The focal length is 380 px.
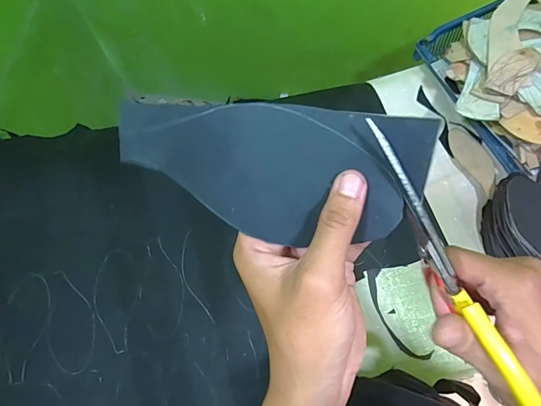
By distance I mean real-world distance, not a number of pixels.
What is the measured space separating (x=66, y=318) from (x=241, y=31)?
101.9 centimetres

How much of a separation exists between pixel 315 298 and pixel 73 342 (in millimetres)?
604

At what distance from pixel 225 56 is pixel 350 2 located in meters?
0.47

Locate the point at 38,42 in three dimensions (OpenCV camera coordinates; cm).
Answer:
(-64.9, -44.8, 105.7)

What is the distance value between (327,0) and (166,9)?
50.2cm

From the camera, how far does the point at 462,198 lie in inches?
28.63

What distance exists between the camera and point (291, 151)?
219 millimetres

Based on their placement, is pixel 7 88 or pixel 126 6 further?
pixel 126 6

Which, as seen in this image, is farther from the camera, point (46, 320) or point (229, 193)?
point (46, 320)

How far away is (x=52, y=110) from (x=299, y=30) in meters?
0.82

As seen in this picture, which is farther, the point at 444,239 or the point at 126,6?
the point at 126,6

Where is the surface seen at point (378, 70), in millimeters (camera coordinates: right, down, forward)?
(383, -470, 1340)

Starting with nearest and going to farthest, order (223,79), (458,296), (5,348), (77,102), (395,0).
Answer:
(458,296)
(5,348)
(395,0)
(77,102)
(223,79)

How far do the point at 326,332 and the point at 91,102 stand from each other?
140.5 centimetres

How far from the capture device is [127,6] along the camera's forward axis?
46.11 inches

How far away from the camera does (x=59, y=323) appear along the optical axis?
0.65 meters

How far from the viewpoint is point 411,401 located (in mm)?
341

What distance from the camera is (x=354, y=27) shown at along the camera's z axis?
122.7 centimetres

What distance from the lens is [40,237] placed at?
0.69 meters

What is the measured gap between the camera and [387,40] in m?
1.24

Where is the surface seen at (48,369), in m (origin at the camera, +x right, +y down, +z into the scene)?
(-0.364, 0.274, 0.623)

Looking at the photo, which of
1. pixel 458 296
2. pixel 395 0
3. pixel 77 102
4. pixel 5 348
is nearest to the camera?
pixel 458 296

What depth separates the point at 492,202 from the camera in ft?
2.19
